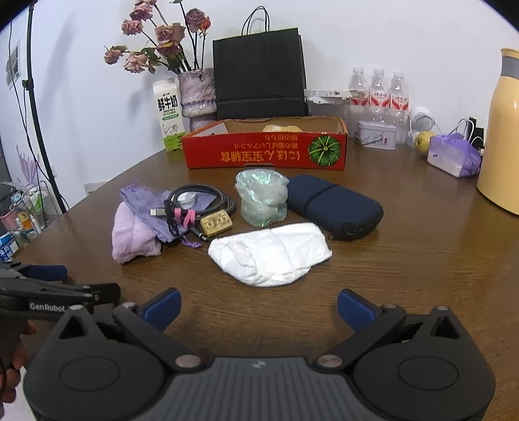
### How wide does the hand have to open to take the small wooden block? Use m.
0.033 m

### Measure the straight-line distance from the navy case seen at (346, 214) to the small wooden block seen at (217, 222). Use m.
0.141 m

